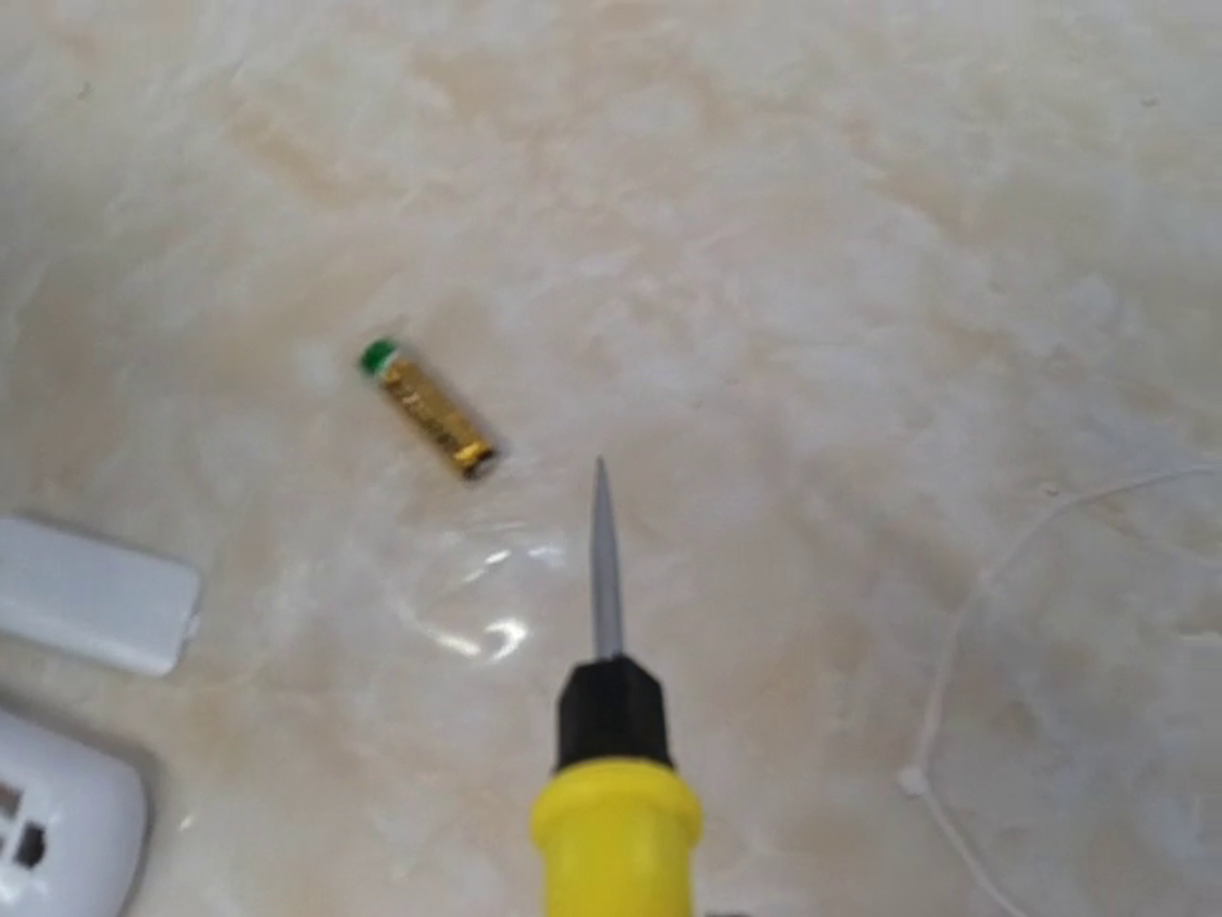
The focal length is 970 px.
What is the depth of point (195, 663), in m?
0.220
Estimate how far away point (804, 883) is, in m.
0.208
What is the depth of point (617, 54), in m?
0.286
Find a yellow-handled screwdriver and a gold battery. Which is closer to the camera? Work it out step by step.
Yellow-handled screwdriver: at (617, 816), depth: about 9.6 cm
Gold battery: at (422, 400), depth: about 23.6 cm
Comparison: 9.6 < 23.6
Closer to the camera: yellow-handled screwdriver
